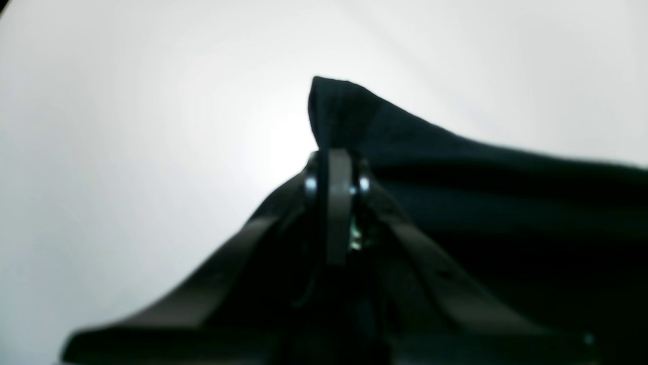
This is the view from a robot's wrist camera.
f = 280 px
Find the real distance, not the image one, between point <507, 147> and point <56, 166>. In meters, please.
Estimated: 0.333 meters.

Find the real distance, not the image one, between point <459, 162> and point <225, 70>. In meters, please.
Estimated: 0.192 meters.

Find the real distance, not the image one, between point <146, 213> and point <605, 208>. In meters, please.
Estimated: 0.315 meters.

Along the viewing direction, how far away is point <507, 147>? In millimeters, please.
Close to 212 millimeters.

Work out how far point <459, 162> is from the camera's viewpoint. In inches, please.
Close to 7.2 inches.

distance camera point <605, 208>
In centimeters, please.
Point <605, 208> sits about 18.6 centimeters away.

